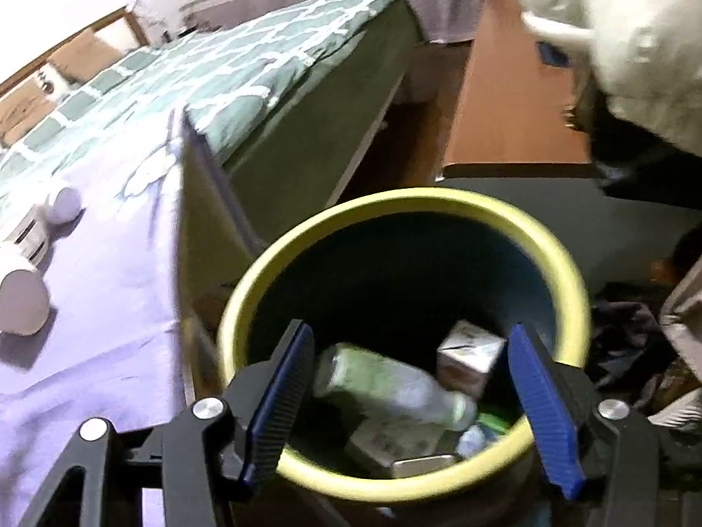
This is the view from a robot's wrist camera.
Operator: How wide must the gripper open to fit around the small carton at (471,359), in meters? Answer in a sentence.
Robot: The real-world width of the small carton at (471,359) is close to 0.05 meters.
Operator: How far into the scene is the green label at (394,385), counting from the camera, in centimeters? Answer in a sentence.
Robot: In this image, the depth of the green label at (394,385) is roughly 34 centimeters.
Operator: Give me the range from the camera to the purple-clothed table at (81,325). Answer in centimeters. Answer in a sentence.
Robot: Looking through the camera, the purple-clothed table at (81,325) is about 21 centimeters away.
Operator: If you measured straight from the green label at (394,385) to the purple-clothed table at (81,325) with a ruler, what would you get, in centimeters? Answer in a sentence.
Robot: Measured in 3D, the distance from the green label at (394,385) to the purple-clothed table at (81,325) is 26 centimeters.
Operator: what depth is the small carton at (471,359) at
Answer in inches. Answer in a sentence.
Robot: The distance from the camera to the small carton at (471,359) is 14 inches.
